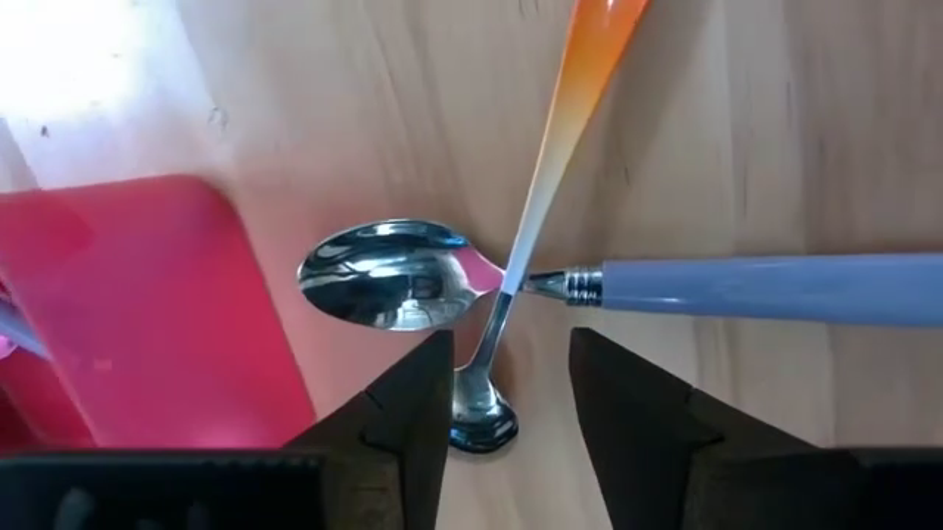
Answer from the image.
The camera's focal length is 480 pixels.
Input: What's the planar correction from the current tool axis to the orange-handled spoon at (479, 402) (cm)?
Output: left by 0.9 and down by 2.6
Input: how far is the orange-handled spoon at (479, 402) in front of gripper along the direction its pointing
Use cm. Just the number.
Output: 1.7
